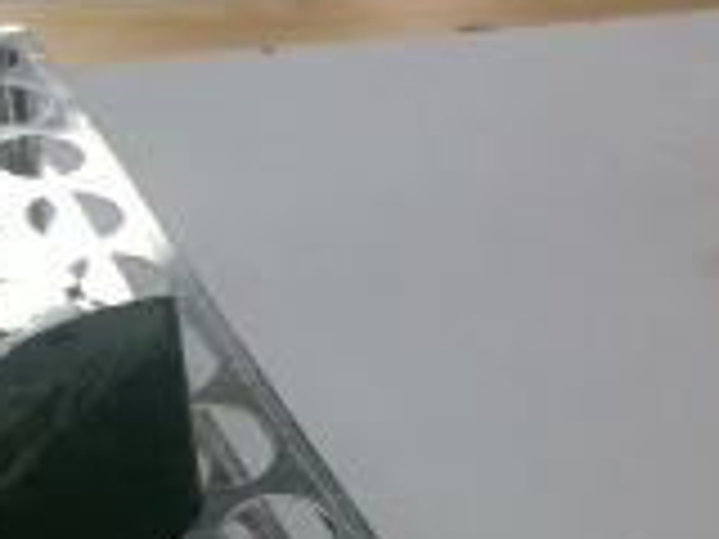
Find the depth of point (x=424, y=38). Approx. 489mm
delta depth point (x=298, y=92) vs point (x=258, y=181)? Approx. 58mm
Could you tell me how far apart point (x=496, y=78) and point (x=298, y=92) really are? Approx. 99mm
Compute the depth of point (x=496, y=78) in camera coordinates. Approx. 467mm
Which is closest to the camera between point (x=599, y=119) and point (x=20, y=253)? Point (x=20, y=253)
